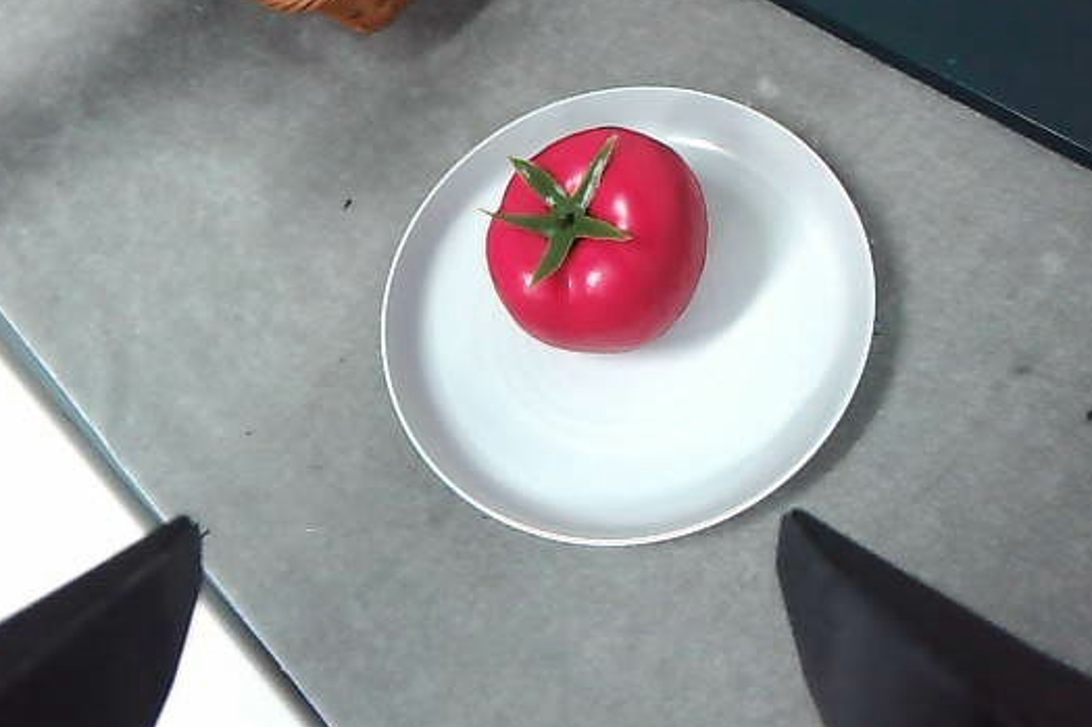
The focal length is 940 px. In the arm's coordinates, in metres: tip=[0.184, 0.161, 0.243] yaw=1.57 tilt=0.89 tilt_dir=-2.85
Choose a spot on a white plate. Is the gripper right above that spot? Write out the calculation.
White plate: pixel (647, 444)
Spot straight below the gripper: (709, 696)
Error right in the picture ≈ -0.013 m
Error up in the picture ≈ 0.085 m
Picture right, in the arm's axes = (cos(yaw), sin(yaw)) = (cos(1.57), sin(1.57)) = (0.001, 1.000)
Picture up, in the arm's axes = (-sin(yaw), cos(yaw)) = (-1.000, 0.001)
Move = error right × picture right + error up × picture up = -0.013 × (0.001, 1.000) + 0.085 × (-1.000, 0.001) = (-0.085, -0.013) m
Goal = tip + move = (0.184, 0.161) + (-0.085, -0.013) = (0.099, 0.148) m
Distance to move = √((-0.085)² + (-0.013)²) = 0.086 m
Lined up (within 0.02 m)? 0.086 ≥ 0.02, so no
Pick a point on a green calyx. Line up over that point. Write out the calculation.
Green calyx: pixel (567, 221)
Spot straight below the gripper: (709, 696)
Error right in the picture ≈ -0.023 m
Error up in the picture ≈ 0.141 m
Picture right, in the arm's axes = (cos(yaw), sin(yaw)) = (cos(1.57), sin(1.57)) = (0.001, 1.000)
Picture up, in the arm's axes = (-sin(yaw), cos(yaw)) = (-1.000, 0.001)
Move = error right × picture right + error up × picture up = -0.023 × (0.001, 1.000) + 0.141 × (-1.000, 0.001) = (-0.141, -0.023) m
Goal = tip + move = (0.184, 0.161) + (-0.141, -0.023) = (0.043, 0.138) m
Distance to move = √((-0.141)² + (-0.023)²) = 0.143 m
Already lined up (within 0.02 m)? 0.143 ≥ 0.02, so no
